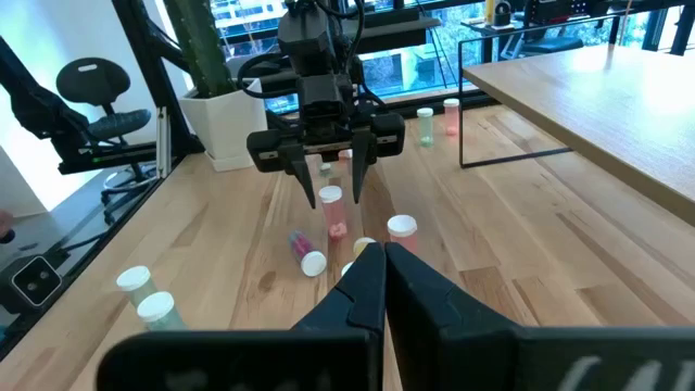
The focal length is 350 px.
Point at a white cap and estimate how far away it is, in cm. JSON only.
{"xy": [402, 224], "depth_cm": 32.9}
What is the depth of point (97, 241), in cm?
49.2
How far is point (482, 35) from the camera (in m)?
2.435
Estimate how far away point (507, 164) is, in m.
0.521
